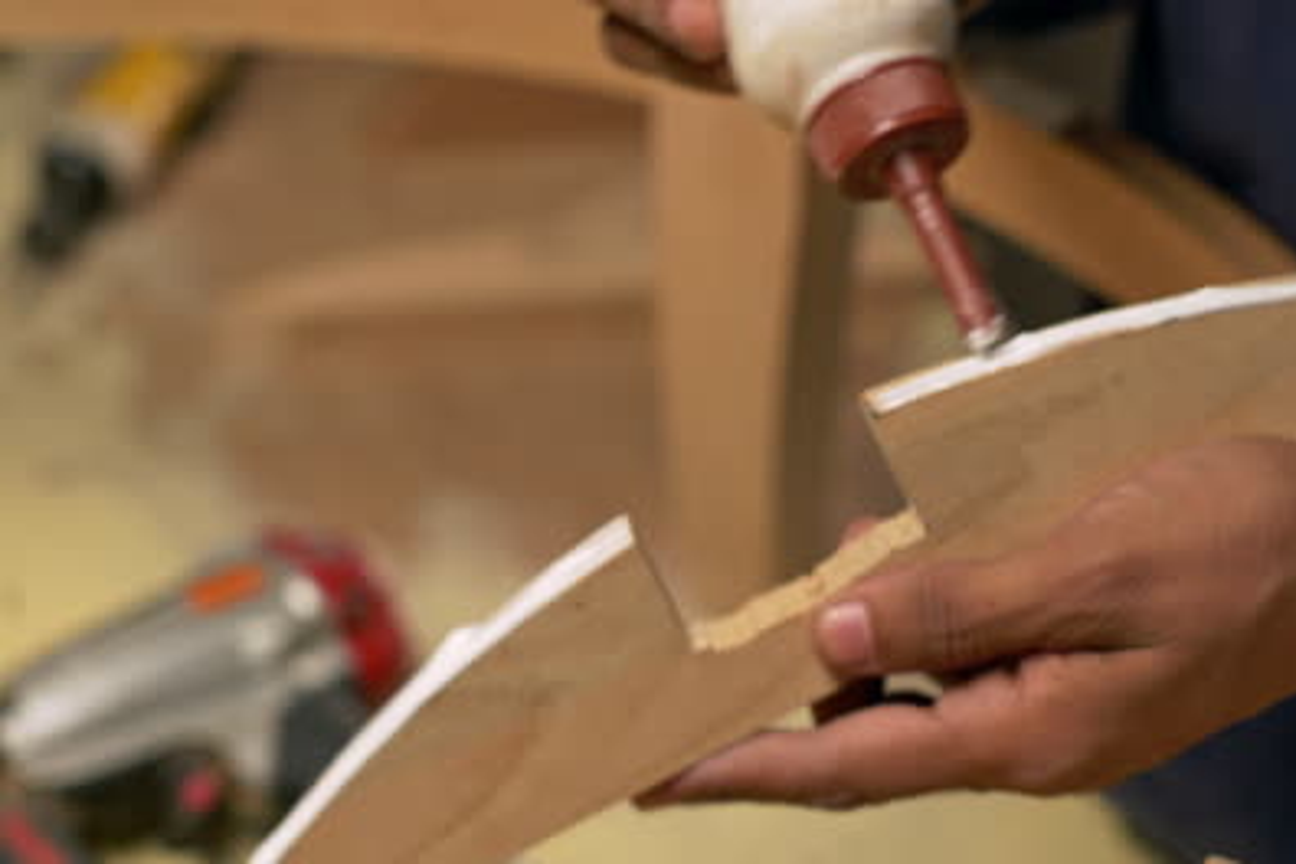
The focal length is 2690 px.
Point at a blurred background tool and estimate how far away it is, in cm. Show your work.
Pixel: (119, 139)
Opposite edges: (21, 253), (201, 50)
Apparent size = √((201 - 21)² + (253 - 50)²) = 271 px
Physical size ≈ 13.0 cm
Distance from the camera = focal length × physical size / apparent size = 2690 × 13.0 / 271 = 129.0 cm
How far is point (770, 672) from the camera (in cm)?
62.9
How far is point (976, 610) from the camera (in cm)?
59.5
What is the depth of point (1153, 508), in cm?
59.4
